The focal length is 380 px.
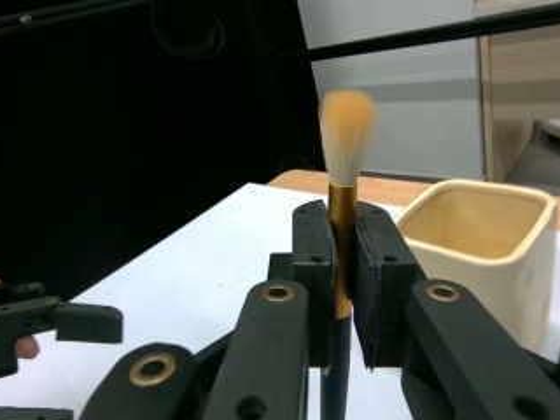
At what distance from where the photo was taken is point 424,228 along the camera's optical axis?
267 millimetres

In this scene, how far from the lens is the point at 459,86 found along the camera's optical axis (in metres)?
1.330

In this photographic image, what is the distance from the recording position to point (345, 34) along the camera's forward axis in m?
1.531

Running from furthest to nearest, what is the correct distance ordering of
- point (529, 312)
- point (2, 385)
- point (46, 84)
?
point (46, 84) > point (2, 385) > point (529, 312)

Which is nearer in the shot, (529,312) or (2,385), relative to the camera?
(529,312)

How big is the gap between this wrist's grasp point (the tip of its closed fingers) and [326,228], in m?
0.019

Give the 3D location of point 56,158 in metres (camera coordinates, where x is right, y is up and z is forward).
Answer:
(-0.658, 0.153, 1.165)

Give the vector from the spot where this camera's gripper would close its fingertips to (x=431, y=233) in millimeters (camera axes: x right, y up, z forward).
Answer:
(96, -11, 163)

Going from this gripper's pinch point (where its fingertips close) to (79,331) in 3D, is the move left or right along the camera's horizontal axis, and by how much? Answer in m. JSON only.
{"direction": "left", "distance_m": 0.143}

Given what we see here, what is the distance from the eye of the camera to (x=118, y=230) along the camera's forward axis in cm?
134.8

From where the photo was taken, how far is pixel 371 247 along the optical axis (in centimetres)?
8.3

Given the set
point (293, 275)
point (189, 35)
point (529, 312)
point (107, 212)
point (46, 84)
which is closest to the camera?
point (293, 275)

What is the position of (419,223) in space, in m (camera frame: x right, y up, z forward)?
(0.098, -0.009, 0.261)

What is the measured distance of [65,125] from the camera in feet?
3.844

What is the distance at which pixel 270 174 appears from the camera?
1.810 meters

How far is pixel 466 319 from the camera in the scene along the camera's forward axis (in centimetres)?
6.1

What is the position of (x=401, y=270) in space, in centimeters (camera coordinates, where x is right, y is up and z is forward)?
(2.5, -1.2, 7.6)

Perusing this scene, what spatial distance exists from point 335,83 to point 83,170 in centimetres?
107.5

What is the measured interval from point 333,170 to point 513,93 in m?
1.455

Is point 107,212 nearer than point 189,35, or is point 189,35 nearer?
point 107,212

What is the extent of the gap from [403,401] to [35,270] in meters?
1.225

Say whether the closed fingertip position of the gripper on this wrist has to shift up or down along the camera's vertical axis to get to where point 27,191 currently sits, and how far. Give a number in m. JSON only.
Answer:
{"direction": "up", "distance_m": 0.058}

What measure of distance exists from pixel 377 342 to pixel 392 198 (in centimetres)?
46.4

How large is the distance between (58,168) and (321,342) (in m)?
1.286

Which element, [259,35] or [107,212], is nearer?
[107,212]

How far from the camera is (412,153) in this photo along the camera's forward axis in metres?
1.599

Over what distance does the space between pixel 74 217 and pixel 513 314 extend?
4.203 feet
